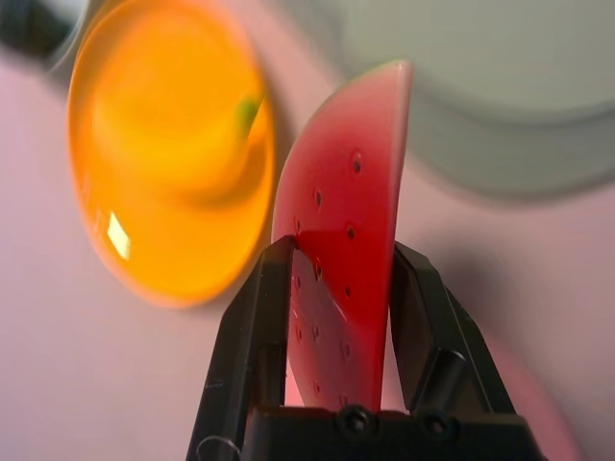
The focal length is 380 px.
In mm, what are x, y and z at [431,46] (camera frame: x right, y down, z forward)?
(56, -84, 170)

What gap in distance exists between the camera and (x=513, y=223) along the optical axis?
16.2cm

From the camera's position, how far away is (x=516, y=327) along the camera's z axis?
16.8 cm

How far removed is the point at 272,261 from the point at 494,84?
0.407 feet

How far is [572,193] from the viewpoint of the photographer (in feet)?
0.488

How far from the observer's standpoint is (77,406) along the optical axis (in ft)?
1.338

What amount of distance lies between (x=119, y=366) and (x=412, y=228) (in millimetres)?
310

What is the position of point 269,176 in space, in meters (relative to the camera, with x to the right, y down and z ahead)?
(-0.022, -0.032, 0.217)

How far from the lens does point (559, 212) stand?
6.02 inches

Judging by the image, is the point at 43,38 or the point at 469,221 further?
the point at 43,38

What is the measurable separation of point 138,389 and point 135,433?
0.053 metres

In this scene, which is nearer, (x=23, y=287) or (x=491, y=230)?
(x=491, y=230)

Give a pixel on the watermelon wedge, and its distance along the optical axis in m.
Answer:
[347, 239], 0.104 m

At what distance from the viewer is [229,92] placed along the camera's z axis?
233mm

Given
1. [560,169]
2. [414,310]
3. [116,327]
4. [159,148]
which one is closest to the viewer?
[414,310]

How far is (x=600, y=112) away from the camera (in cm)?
13.9

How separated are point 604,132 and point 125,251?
1.005 ft

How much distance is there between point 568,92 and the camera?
0.144m
